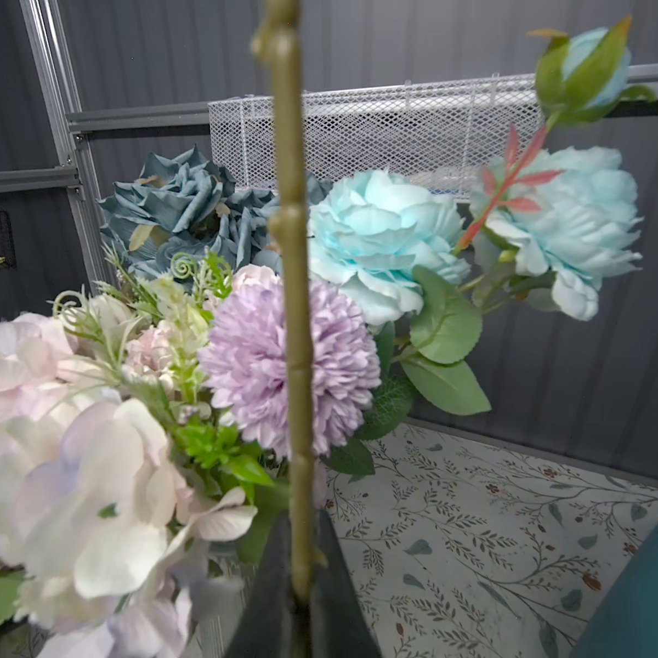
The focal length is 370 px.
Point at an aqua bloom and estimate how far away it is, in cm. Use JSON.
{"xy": [383, 227], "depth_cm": 14.4}
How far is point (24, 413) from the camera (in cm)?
13.0
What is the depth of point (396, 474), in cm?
52.5
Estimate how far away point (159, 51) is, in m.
0.583
